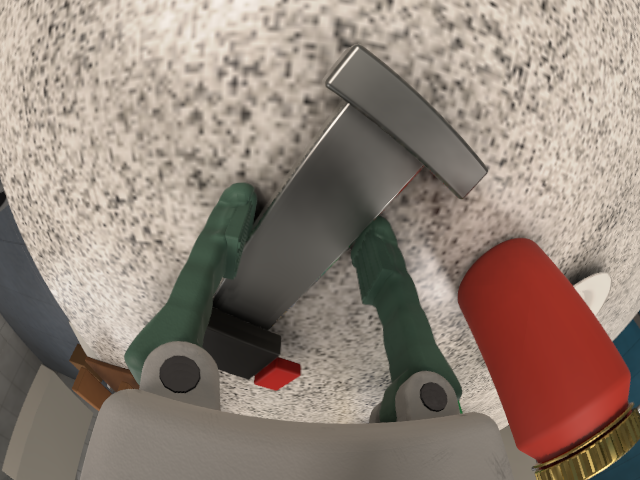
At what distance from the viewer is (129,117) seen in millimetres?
99

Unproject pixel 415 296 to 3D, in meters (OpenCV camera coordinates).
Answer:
(0.037, 0.022, 0.100)

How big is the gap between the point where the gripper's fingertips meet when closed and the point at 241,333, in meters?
0.076

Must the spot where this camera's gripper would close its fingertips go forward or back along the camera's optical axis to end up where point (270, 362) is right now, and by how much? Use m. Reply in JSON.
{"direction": "forward", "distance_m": 0.027}

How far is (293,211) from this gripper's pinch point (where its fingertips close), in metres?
0.016

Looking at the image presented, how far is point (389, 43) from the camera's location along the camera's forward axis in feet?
0.293

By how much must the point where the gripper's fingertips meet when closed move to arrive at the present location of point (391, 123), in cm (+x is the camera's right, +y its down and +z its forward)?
(3.0, -3.1, -5.5)

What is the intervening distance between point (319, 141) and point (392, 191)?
0.130 ft

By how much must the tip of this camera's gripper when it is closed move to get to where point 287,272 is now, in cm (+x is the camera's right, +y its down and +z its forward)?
(-1.1, 2.4, 0.7)

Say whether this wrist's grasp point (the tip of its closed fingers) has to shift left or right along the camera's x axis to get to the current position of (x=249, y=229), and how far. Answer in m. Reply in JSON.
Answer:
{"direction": "left", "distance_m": 0.027}

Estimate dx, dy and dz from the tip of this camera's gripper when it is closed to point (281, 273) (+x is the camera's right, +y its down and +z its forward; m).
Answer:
(-0.014, 0.025, 0.007)

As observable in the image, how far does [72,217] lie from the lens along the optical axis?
0.418 ft

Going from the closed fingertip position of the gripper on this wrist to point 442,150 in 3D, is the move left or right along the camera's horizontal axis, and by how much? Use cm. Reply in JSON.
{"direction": "right", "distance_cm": 5.0}

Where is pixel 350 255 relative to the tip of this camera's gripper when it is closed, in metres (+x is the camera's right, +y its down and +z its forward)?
(0.023, 0.015, 0.009)

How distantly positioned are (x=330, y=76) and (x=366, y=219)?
0.226 ft

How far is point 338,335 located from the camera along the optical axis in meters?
0.198

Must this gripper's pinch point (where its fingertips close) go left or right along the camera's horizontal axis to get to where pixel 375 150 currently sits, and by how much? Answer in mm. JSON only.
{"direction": "right", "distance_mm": 29}

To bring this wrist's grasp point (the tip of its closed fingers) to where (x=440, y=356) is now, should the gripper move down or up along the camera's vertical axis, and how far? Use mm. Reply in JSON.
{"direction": "down", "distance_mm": 45}

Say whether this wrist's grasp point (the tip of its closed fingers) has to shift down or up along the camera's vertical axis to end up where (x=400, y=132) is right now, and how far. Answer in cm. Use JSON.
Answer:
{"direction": "up", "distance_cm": 2.9}

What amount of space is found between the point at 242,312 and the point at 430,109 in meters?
0.148
